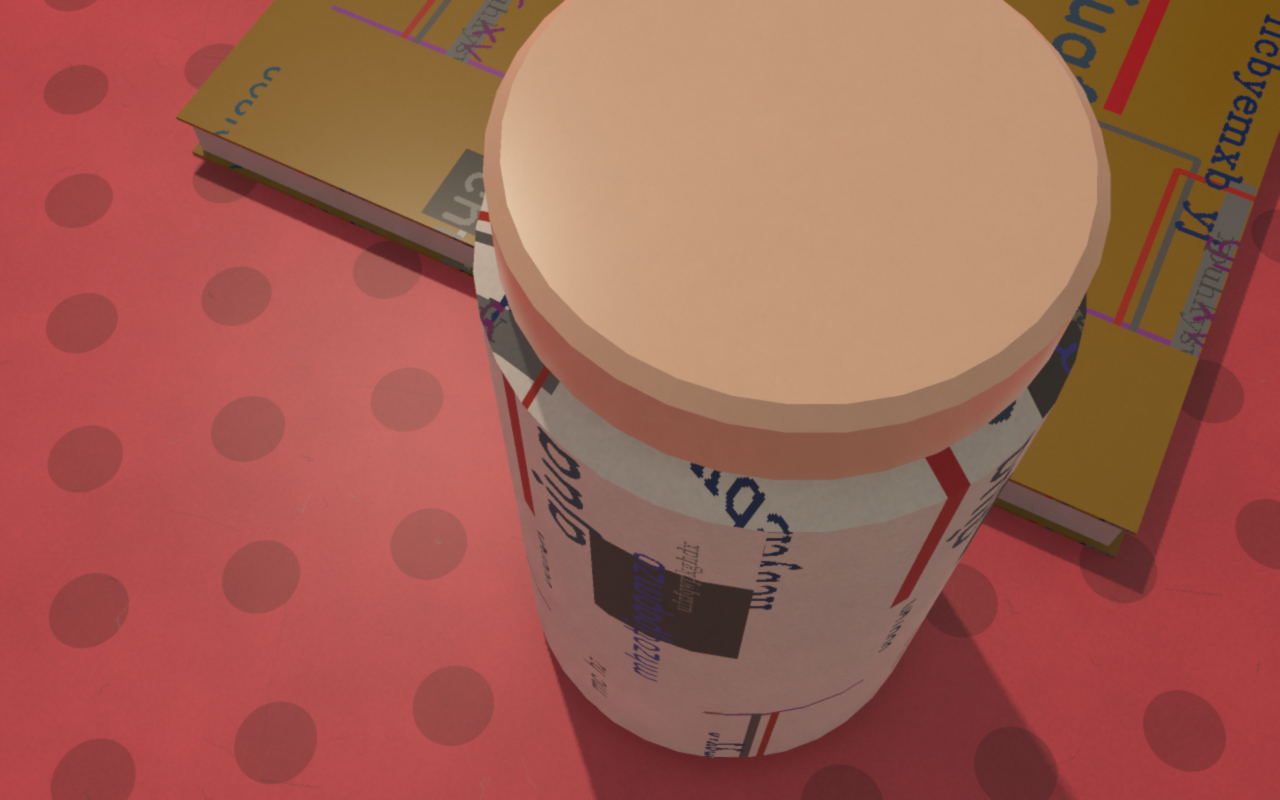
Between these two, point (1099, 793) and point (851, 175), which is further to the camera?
point (1099, 793)

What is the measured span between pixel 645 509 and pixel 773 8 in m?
0.06

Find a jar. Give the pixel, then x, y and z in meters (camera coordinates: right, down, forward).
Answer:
[773,334], at (0.013, -0.006, 0.130)

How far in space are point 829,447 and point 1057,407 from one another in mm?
144

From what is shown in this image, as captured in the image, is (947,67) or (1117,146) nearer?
(947,67)

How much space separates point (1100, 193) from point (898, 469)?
0.116 feet

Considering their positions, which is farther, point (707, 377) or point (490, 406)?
point (490, 406)

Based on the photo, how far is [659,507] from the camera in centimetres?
14.3

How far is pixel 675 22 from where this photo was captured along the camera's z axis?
148 mm

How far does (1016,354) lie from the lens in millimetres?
130

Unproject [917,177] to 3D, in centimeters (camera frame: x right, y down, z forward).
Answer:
(2.9, -2.3, 13.9)

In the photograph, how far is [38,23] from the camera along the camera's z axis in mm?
322

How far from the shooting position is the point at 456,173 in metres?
0.28

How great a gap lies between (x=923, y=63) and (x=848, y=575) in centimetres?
5.8

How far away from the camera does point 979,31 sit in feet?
0.48

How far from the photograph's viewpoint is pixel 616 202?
137 mm

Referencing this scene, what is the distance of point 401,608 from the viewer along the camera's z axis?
25.4 centimetres

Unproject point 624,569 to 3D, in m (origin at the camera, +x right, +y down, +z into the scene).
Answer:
(-0.002, 0.021, 0.166)
